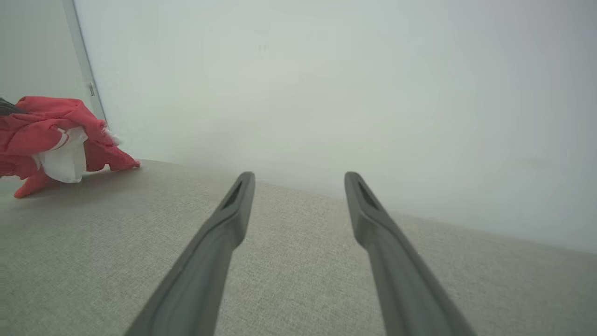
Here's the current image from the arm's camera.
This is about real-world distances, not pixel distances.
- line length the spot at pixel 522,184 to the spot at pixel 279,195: 440 mm
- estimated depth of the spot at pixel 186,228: 292 mm
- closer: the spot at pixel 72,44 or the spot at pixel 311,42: The spot at pixel 311,42
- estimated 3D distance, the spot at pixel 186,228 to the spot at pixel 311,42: 411 mm
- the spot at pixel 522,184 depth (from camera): 396 mm
